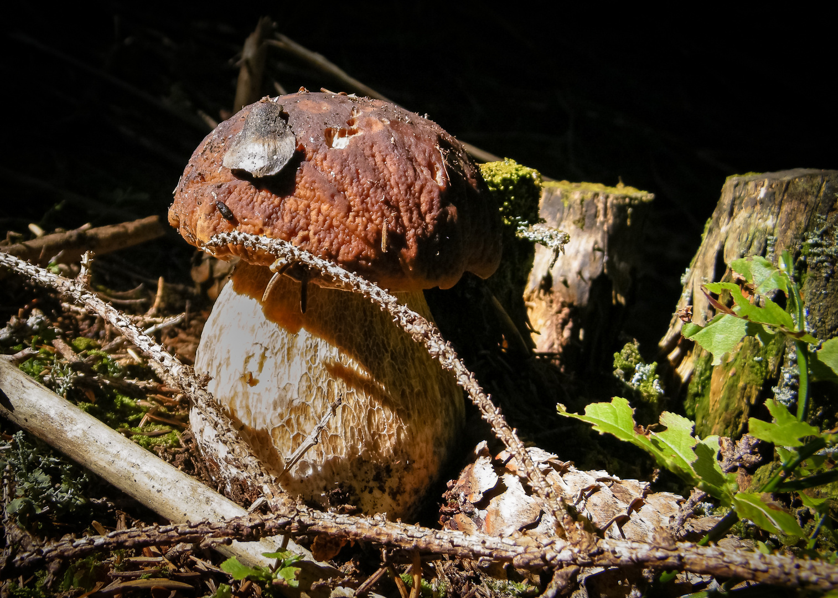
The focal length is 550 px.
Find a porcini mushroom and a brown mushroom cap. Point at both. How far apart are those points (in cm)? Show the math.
Porcini mushroom: at (324, 332), depth ≈ 17.3 cm
Brown mushroom cap: at (345, 190), depth ≈ 15.4 cm
Offset in the image plane ≈ 4.2 cm
Depth offset = 17.3 − 15.4 = 1.9 cm
Total distance = √(offset in the image plane² + depth offset²) = √(4.2² + 1.9²) = 4.6 cm
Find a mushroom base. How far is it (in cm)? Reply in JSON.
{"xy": [319, 371], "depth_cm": 17.0}
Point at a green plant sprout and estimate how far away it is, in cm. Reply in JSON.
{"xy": [267, 573], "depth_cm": 13.7}
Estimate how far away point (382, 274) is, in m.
0.15
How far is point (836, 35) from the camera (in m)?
0.38
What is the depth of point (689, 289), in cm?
23.6
